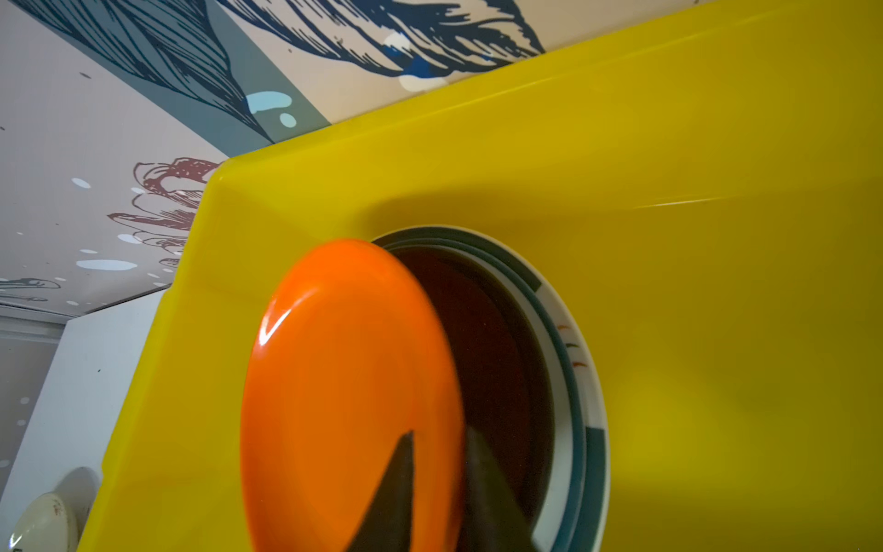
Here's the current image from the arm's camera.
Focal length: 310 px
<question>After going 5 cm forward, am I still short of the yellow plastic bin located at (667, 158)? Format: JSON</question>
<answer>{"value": true}</answer>
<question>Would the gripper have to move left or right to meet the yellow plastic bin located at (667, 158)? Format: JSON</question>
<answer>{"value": "right"}</answer>
